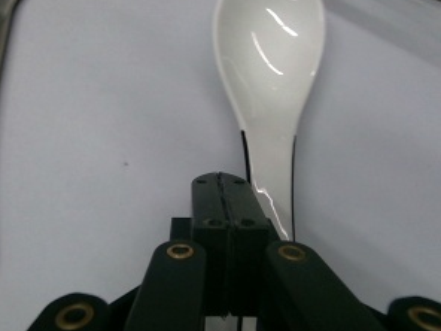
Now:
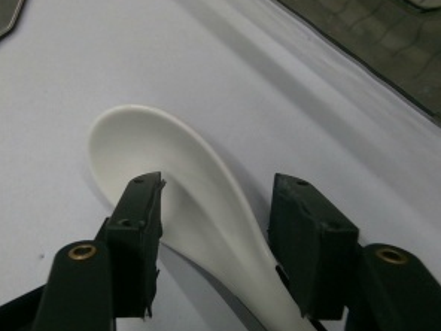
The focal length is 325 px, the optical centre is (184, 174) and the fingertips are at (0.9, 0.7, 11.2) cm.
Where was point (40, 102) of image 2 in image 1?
[85, 38]
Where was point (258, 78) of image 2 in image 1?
out of view
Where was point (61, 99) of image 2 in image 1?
[104, 32]
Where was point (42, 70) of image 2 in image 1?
[77, 11]
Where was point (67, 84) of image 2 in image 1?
[106, 19]
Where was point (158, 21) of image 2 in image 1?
out of view
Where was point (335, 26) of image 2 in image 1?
out of view
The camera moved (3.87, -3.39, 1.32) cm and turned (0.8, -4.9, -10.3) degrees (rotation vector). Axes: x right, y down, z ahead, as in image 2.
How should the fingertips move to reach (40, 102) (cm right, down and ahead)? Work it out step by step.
In image 1: (85, 38)
Lens distortion: small
Corrected for the turn = (85, 38) rotated by (-0.8, 4.9, 10.3) degrees = (140, 33)
Parallax in x = 140 - 40 = 100 px
Pixels from centre = 140 - 184 = -44 px
Depth = (focal length × move right - pixels from centre × move ahead) / parallax = (325 × 3.87 - (-44) × 1.32) / 100 = (1257.75 - (-58.08)) / 100 = 1315.83 / 100 = 13.2 cm
Right of the camera = (x - centre x) × depth / focal length = (40 - 184) × 13.2 / 325 = -5.8 cm
Down from the camera = (y - centre y) × depth / focal length = (102 - 174) × 13.2 / 325 = -2.9 cm
Offset = (right, down, depth) - fingertips = (-5.8, -2.9, 13.2) - (0.9, 0.7, 11.2) = (-6.7, -3.6, 2.0) cm
If I closed now, would that point be between the fingertips? no
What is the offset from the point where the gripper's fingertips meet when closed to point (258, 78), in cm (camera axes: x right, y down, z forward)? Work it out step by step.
In image 1: out of view, so can't triangulate
Depth by eye ≈ 12.6 cm
Right of the camera = (x - centre x) × depth / focal length = (258 - 184) × 12.6 / 325 = 2.9 cm
Down from the camera = (y - centre y) × depth / focal length = (78 - 174) × 12.6 / 325 = -3.7 cm
Offset = (right, down, depth) - fingertips = (2.9, -3.7, 12.6) - (0.9, 0.7, 11.2) = (2.0, -4.4, 1.4) cm
If I closed now, would that point be between the fingertips? no
